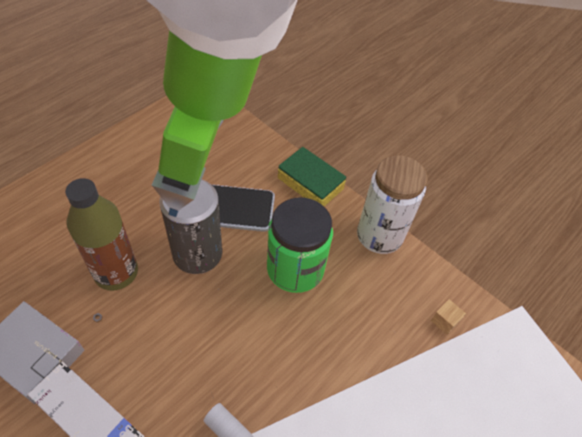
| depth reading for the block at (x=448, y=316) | 0.620 meters |
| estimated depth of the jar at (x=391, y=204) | 0.604 meters |
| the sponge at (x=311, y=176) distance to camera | 0.731 meters |
